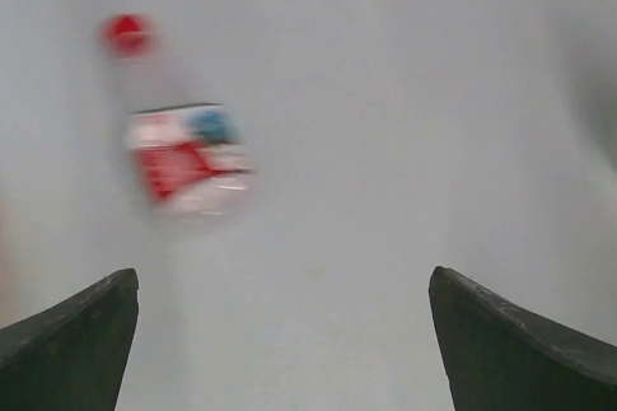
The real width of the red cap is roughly 3.6 centimeters.
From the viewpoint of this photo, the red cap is 35.7 centimeters away.
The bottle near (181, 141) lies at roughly 33.1 centimeters from the camera.
